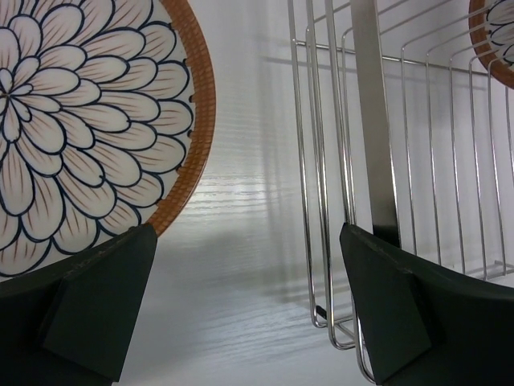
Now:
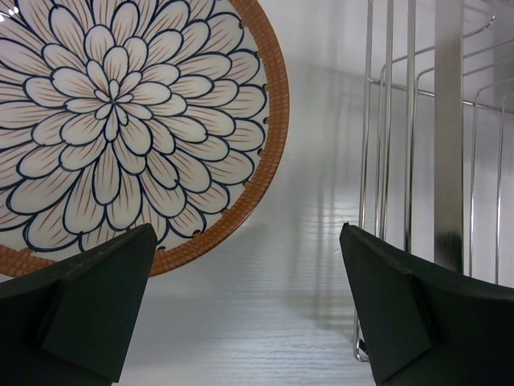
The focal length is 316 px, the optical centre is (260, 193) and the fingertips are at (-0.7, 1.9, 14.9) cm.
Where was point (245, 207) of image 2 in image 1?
[181, 195]
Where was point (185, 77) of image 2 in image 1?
[93, 60]
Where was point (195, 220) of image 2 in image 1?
[129, 217]
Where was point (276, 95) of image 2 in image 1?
[199, 69]
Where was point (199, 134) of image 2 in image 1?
[120, 122]
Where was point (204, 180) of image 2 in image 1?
[133, 172]
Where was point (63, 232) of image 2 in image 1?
out of view
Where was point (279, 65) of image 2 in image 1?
[196, 36]
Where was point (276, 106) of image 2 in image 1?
[200, 82]
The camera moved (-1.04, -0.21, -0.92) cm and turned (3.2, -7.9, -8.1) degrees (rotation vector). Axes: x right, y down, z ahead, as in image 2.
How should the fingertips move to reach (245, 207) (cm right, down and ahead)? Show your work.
Match in image 1: (181, 195)
Lens distortion: small
With the camera's turn undone = (181, 195) rotated by (-3.2, 7.9, 8.1) degrees = (225, 205)
Parallax in x = 225 − 245 = -20 px
Pixels from centre = 225 − 260 = -35 px
Depth = (focal length × move right − pixels from centre × move ahead) ÷ parallax = (316 × (-1.04) − (-35) × (-0.92)) ÷ (-20) = (-328.64 − 32.2) ÷ (-20) = -360.84 ÷ (-20) = 18.0 cm
Right of the camera = (x − centre x) × depth ÷ focal length = (245 − 260) × 18.0 ÷ 316 = -0.9 cm
Down from the camera = (y − centre y) × depth ÷ focal length = (207 − 193) × 18.0 ÷ 316 = 0.8 cm
From the fingertips = (right, down, depth) − fingertips = (-0.9, 0.8, 18.0) − (-0.7, 1.9, 14.9) = (-0.2, -1.1, 3.1) cm
Between the fingers? no
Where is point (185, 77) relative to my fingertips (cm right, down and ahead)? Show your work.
Match in image 1: (93, 60)
Lens distortion: small
With the camera's turn undone = (93, 60) rotated by (-3.2, 7.9, 8.1) degrees = (165, 70)
Parallax in x = 165 − 185 = -20 px
Pixels from centre = 165 − 260 = -95 px
Depth = (focal length × move right − pixels from centre × move ahead) ÷ parallax = (316 × (-1.04) − (-95) × (-0.92)) ÷ (-20) = (-328.64 − 87.4) ÷ (-20) = -416.04 ÷ (-20) = 20.8 cm
Right of the camera = (x − centre x) × depth ÷ focal length = (185 − 260) × 20.8 ÷ 316 = -4.9 cm
Down from the camera = (y − centre y) × depth ÷ focal length = (77 − 193) × 20.8 ÷ 316 = -7.6 cm
From the fingertips = (right, down, depth) − fingertips = (-4.9, -7.6, 20.8) − (-0.7, 1.9, 14.9) = (-4.2, -9.5, 5.9) cm
Between the fingers? no
